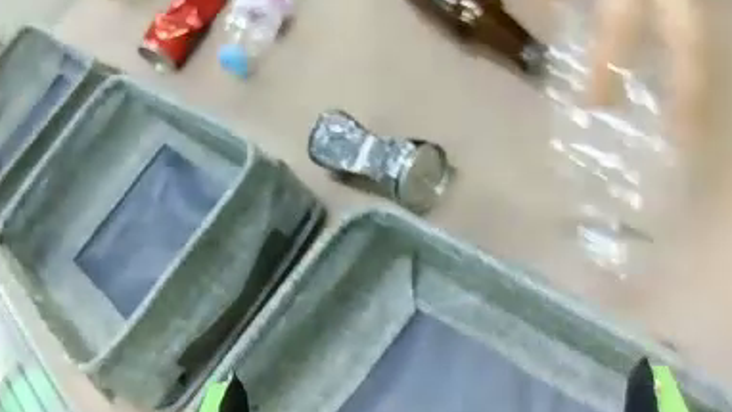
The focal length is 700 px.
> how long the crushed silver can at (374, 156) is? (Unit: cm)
11.4 cm.
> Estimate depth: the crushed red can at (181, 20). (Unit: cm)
77.2 cm.
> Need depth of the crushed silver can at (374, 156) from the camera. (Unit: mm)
508 mm.
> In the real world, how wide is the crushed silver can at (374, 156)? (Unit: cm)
4.1 cm.
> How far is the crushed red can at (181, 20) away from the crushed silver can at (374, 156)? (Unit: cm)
36.5 cm.
